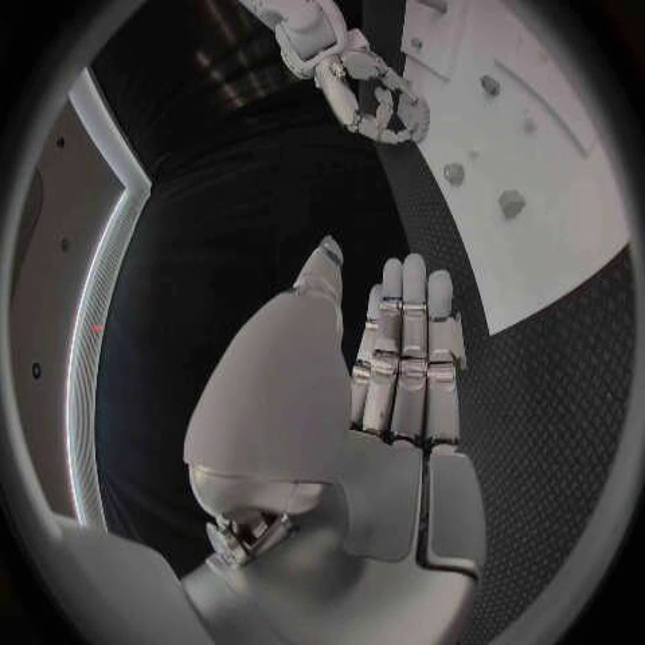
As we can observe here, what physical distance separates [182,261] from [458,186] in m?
1.169

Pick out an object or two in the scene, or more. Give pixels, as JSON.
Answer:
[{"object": "board", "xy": [538, 176]}]

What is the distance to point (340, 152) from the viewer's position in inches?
40.87

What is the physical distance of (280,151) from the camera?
1.109 meters

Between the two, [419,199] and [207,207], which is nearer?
[419,199]

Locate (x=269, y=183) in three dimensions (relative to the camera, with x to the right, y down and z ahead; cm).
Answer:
(-34.1, -68.0, 96.8)

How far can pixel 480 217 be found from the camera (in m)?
0.146

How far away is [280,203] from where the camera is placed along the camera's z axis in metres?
0.873

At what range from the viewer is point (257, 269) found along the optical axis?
0.747 m

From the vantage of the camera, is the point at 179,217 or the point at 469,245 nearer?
the point at 469,245

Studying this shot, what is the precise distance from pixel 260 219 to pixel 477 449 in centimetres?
103.5

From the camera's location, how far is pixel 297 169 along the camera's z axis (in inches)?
38.75

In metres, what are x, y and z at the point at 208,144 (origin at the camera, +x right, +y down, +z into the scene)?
(-1.179, -1.447, 1.295)

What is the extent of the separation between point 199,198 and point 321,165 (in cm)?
88.6

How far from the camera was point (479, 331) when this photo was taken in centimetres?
17.3

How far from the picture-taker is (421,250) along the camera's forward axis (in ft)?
0.986

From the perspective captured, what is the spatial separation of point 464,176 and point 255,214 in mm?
956

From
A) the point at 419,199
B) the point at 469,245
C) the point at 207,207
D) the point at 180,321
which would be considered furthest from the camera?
the point at 207,207
